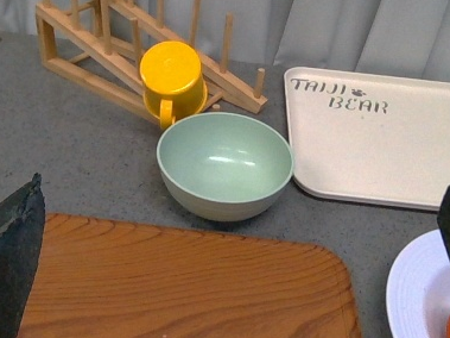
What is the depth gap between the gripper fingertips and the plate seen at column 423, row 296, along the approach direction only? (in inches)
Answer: Still 7.0 inches.
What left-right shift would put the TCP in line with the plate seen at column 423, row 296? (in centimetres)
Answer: Just about 17.7 centimetres to the right.
